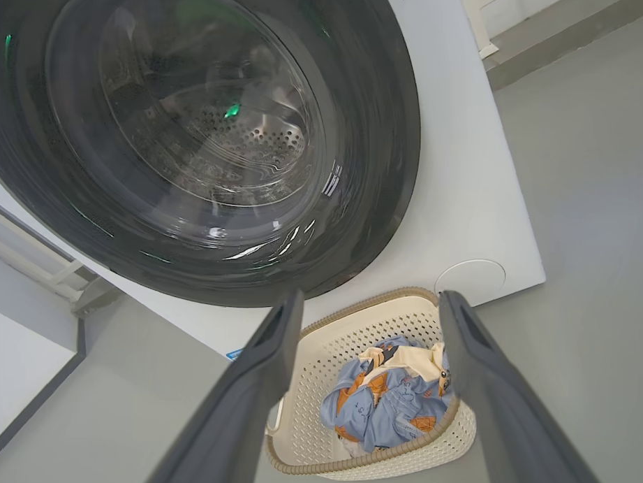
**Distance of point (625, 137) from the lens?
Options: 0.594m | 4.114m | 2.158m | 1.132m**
0.594m

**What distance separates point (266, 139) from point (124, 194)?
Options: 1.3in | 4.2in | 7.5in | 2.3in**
7.5in

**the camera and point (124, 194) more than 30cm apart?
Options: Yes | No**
Yes

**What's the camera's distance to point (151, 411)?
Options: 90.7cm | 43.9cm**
90.7cm

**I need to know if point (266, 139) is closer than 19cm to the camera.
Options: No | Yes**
No

